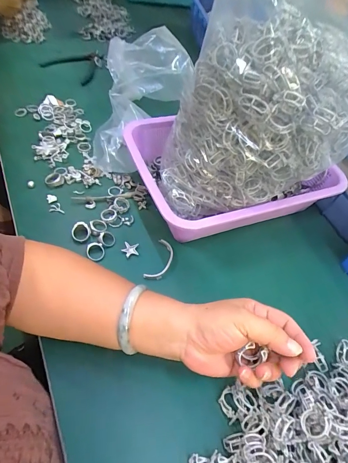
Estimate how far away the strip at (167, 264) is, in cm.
41.8
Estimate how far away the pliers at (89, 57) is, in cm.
70.5
